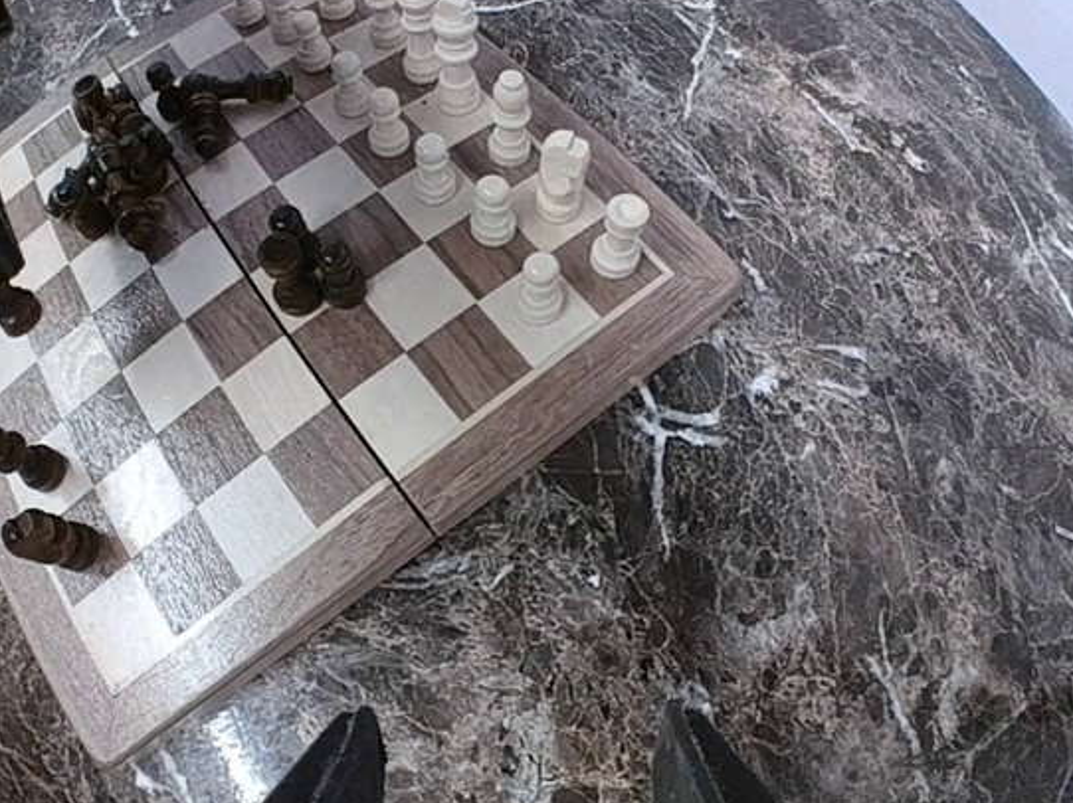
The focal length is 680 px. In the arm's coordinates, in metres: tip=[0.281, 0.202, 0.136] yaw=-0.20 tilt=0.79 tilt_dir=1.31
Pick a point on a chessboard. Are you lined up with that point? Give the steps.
Chessboard: pixel (268, 459)
Spot straight below the gripper: (498, 683)
Gap right in the image: about -0.075 m
Gap up in the image: about 0.069 m
Image right, in the arm's axes = (cos(yaw), sin(yaw)) = (cos(-0.20), sin(-0.20)) = (0.980, -0.199)
Image up, in the arm's axes = (-sin(yaw), cos(yaw)) = (0.199, 0.980)
Move = gap right * image right + gap up * image up = -0.075 * (0.980, -0.199) + 0.069 * (0.199, 0.980) = (-0.060, 0.083) m
Goal = tip + move = (0.281, 0.202) + (-0.060, 0.083) = (0.221, 0.285) m
Length of the move = sqrt((-0.060)^2 + 0.083^2) = 0.102 m
Lined up (within 0.02 m)? 0.102 >= 0.02, so no
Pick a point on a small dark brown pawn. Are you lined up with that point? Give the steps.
Small dark brown pawn: pixel (299, 295)
Spot straight below the gripper: (498, 683)
Gap right in the image: about -0.067 m
Gap up in the image: about 0.123 m
Image right, in the arm's axes = (cos(yaw), sin(yaw)) = (cos(-0.20), sin(-0.20)) = (0.980, -0.199)
Image up, in the arm's axes = (-sin(yaw), cos(yaw)) = (0.199, 0.980)
Move = gap right * image right + gap up * image up = -0.067 * (0.980, -0.199) + 0.123 * (0.199, 0.980) = (-0.041, 0.134) m
Goal = tip + move = (0.281, 0.202) + (-0.041, 0.134) = (0.240, 0.336) m
Length of the move = sqrt((-0.041)^2 + 0.134^2) = 0.140 m
Lined up (within 0.02 m)? 0.140 >= 0.02, so no
